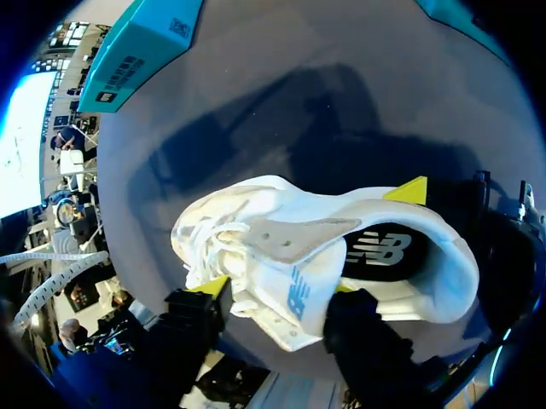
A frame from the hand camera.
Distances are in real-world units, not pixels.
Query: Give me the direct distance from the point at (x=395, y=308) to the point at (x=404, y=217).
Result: 68 mm
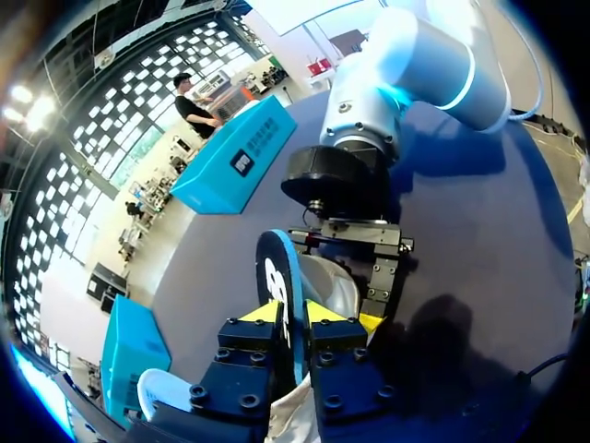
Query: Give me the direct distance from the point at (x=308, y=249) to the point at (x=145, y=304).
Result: 4174 mm
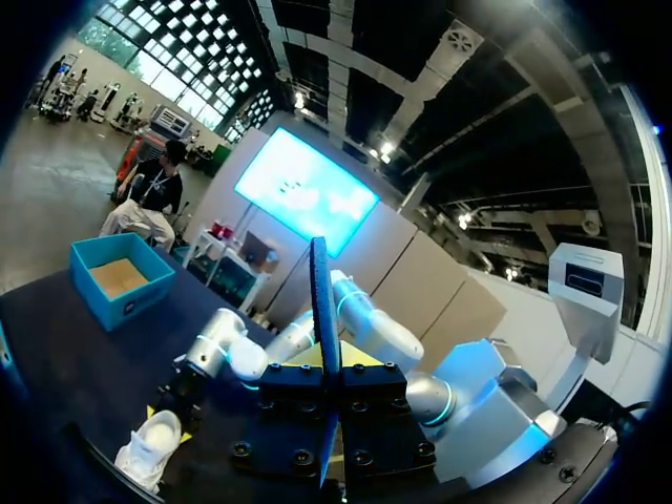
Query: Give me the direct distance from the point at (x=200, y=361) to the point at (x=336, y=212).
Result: 1523 mm
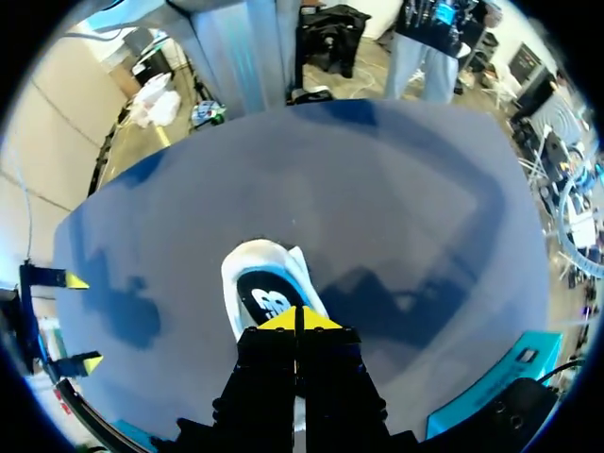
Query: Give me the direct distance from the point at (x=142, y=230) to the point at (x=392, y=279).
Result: 421 mm
